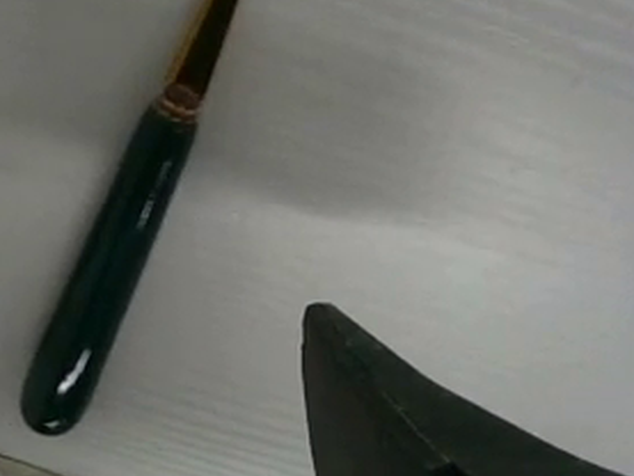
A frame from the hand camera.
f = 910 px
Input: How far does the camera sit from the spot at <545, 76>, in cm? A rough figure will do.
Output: 16cm
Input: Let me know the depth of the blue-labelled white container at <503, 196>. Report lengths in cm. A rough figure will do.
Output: Can't see any blue-labelled white container
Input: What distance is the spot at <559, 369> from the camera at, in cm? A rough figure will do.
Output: 19cm
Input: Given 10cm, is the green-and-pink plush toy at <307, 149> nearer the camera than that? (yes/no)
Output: Not in frame
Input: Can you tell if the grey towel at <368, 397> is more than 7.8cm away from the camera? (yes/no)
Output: Grey towel not found
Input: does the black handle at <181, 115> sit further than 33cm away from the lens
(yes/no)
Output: No
